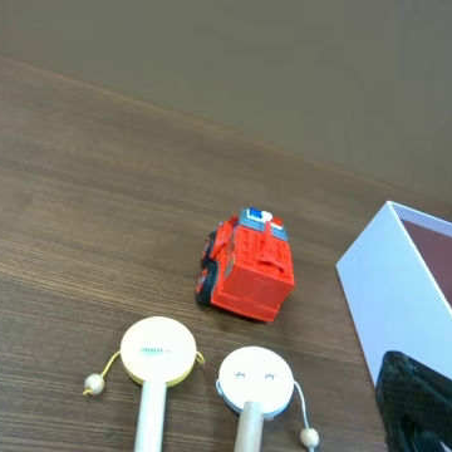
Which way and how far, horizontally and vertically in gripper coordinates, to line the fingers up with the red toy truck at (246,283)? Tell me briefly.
The gripper should go 4.5 cm right and 9.0 cm down.
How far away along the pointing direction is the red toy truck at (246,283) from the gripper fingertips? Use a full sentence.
Moving straight along its axis, the tool tip reaches the level of the red toy truck at (246,283) after 17.0 cm.
